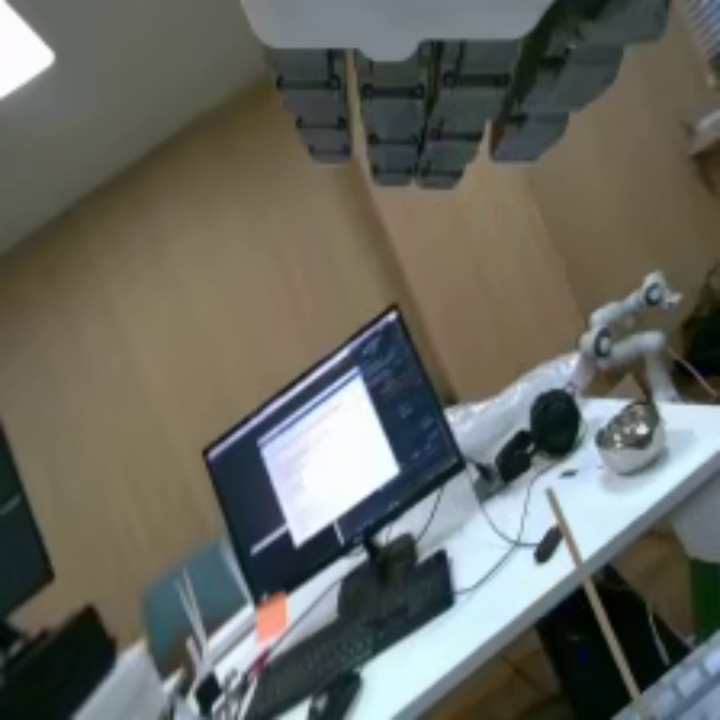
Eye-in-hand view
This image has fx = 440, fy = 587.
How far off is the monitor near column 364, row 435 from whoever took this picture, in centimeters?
102.1

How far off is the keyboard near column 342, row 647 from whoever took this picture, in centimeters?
82.8

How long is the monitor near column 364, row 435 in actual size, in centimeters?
53.9

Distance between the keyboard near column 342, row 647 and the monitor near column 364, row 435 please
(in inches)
13.4

